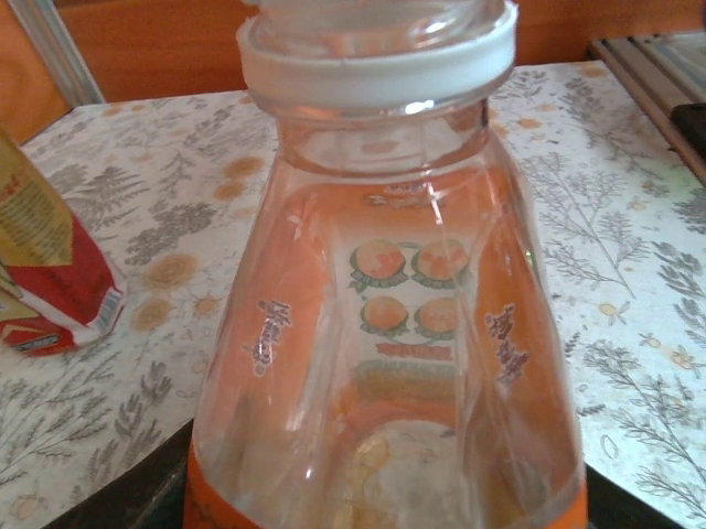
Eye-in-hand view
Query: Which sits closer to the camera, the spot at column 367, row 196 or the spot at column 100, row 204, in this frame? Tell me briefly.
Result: The spot at column 367, row 196.
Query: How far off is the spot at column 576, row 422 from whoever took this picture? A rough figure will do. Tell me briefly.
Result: That's 8 inches.
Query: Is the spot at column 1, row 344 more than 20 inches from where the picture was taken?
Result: no
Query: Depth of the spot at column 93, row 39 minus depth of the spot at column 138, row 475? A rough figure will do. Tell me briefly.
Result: Just about 22 inches.
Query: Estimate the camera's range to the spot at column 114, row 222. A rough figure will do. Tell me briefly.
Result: It's roughly 15 inches from the lens.
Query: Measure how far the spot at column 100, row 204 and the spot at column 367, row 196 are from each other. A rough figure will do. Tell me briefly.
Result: approx 10 inches
